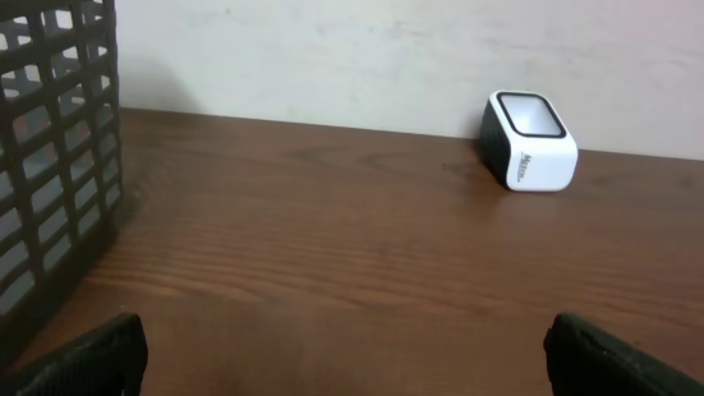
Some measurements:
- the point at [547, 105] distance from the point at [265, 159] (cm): 36.2
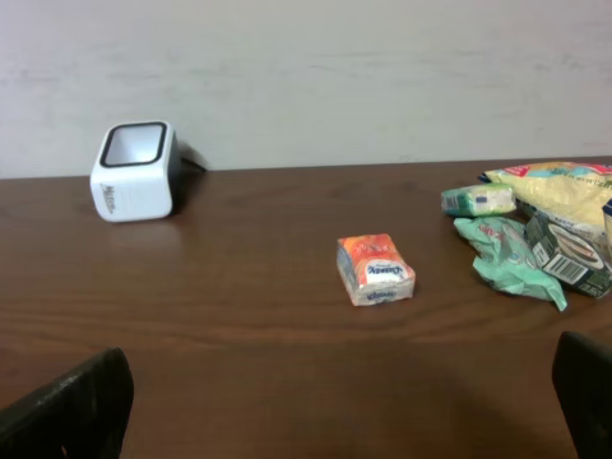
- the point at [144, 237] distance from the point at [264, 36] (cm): 28.9
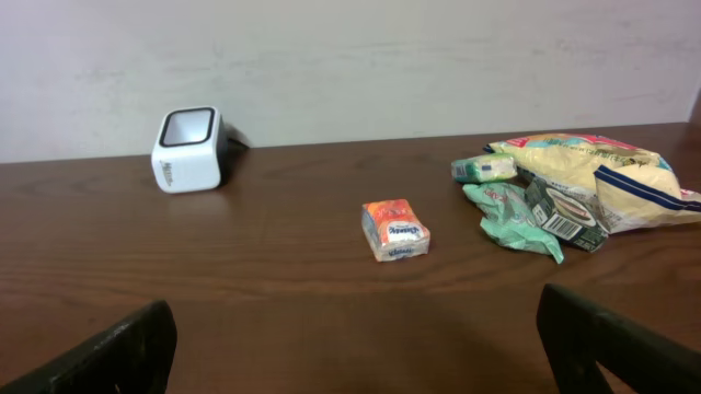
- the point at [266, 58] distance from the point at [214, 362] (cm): 43.3
